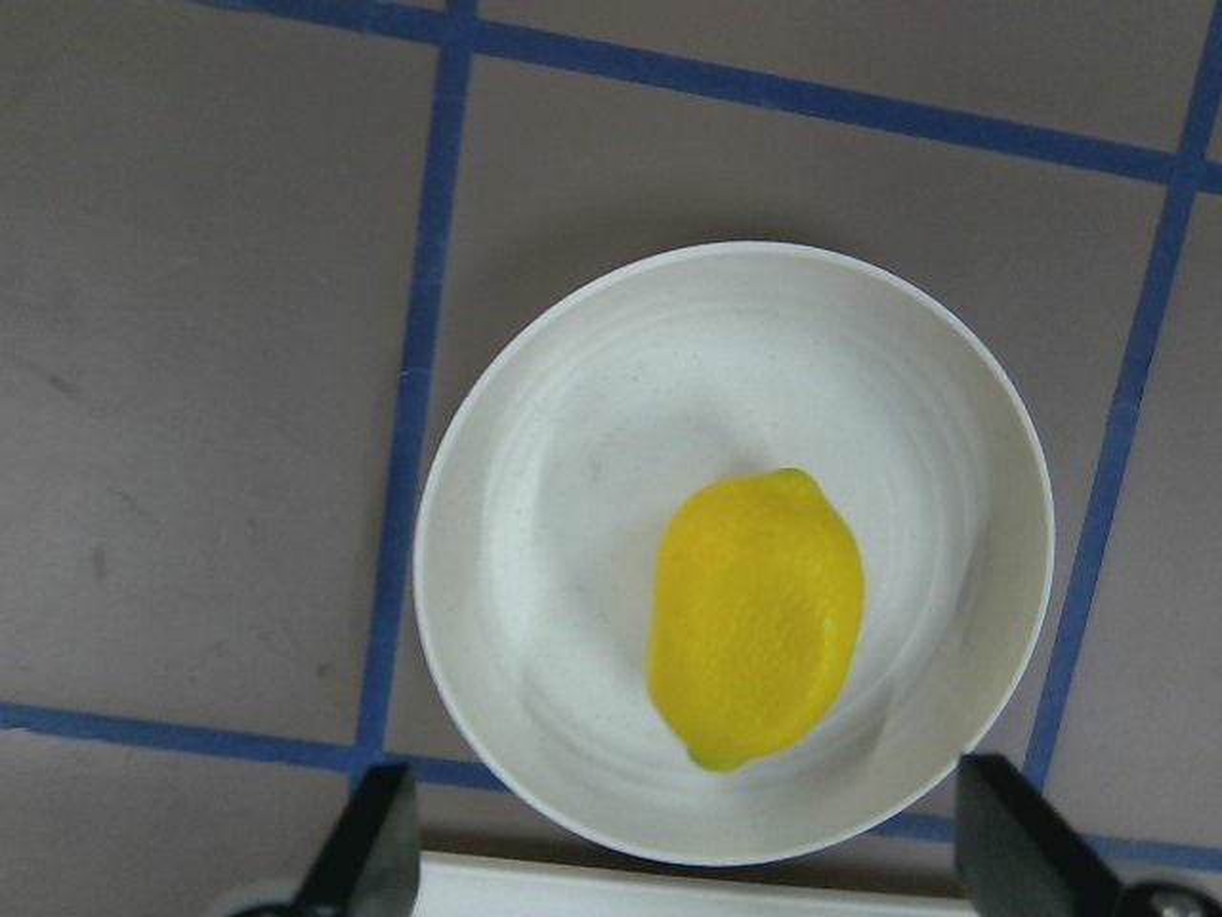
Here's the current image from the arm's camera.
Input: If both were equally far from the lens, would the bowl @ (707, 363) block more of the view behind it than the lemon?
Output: yes
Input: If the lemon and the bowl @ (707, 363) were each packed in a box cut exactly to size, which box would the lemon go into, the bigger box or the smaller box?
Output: the smaller box
